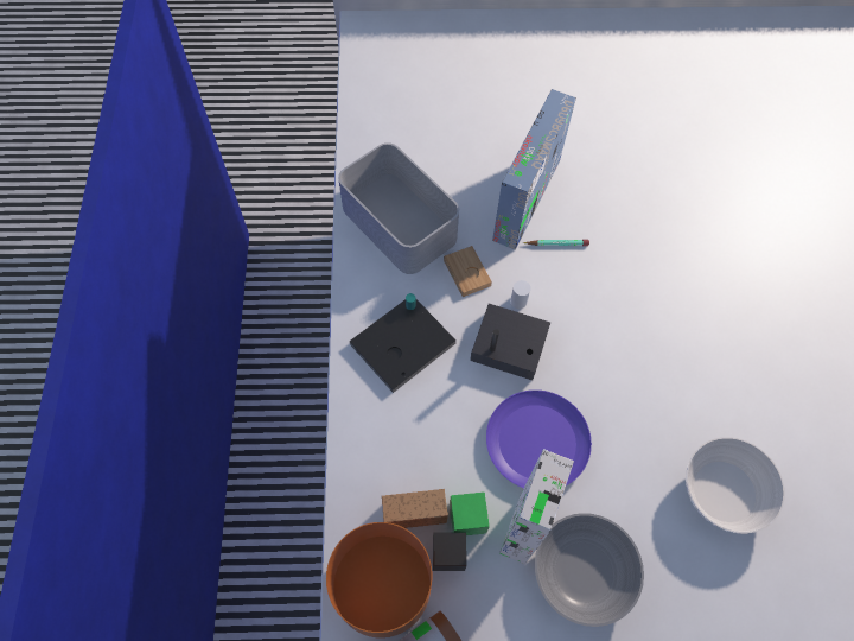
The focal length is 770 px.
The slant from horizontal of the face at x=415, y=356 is 0 deg.
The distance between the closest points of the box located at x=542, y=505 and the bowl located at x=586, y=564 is 5 millimeters.
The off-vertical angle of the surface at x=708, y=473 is 89 deg.
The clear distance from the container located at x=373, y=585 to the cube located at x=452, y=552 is 5 millimeters.
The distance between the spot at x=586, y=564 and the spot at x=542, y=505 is 223 millimeters.
